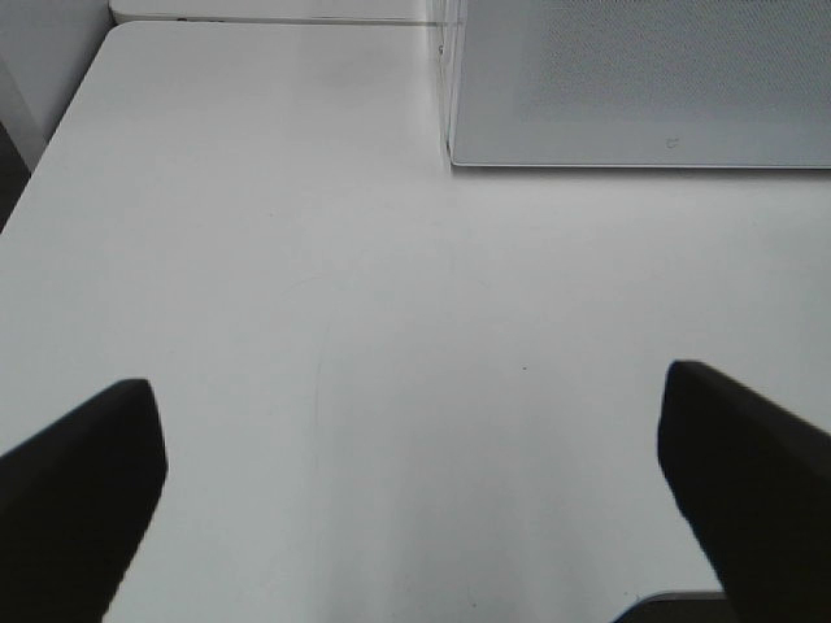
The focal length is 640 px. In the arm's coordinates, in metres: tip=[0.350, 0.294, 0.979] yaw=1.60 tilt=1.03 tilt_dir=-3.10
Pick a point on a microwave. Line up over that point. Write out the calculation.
Microwave: pixel (623, 78)
Where the gripper would land: below the image
Gap right in the image ≈ 0.152 m
Gap up in the image ≈ 0.355 m
Image right, in the arm's axes = (cos(yaw), sin(yaw)) = (cos(1.60), sin(1.60)) = (-0.029, 1.000)
Image up, in the arm's axes = (-sin(yaw), cos(yaw)) = (-1.000, -0.029)
Move = gap right × image right + gap up × image up = 0.152 × (-0.029, 1.000) + 0.355 × (-1.000, -0.029) = (-0.359, 0.142) m
New position = tip + move = (0.350, 0.294) + (-0.359, 0.142) = (-0.009, 0.436) m
Length of the move = √((-0.359)² + 0.142²) = 0.386 m
Lined up before the move (within 0.02 m)? 0.386 ≥ 0.02, so no
